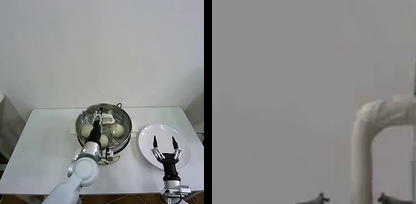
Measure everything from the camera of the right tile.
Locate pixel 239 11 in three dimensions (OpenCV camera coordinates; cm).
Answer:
(-9.6, -11.8, 53.8)

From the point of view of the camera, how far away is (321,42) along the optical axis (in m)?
0.54

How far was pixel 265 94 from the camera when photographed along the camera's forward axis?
20.72 inches

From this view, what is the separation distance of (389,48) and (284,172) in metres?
0.21

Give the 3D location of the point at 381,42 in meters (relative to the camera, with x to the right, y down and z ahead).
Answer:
(0.090, -0.079, 0.537)

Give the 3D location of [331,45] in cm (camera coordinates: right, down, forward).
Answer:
(2.4, -7.3, 53.5)

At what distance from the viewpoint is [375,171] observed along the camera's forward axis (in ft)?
1.70

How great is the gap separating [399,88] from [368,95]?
0.138 feet

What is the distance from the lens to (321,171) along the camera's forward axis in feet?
1.69

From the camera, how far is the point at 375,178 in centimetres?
51.8

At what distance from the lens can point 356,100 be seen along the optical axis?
0.53m

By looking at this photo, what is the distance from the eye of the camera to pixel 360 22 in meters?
0.54

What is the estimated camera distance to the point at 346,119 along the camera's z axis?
52.3 centimetres

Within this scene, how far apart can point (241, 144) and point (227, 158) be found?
0.078ft

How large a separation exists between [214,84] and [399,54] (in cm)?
24.4

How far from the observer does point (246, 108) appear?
0.52m

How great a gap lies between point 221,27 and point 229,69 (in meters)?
0.06
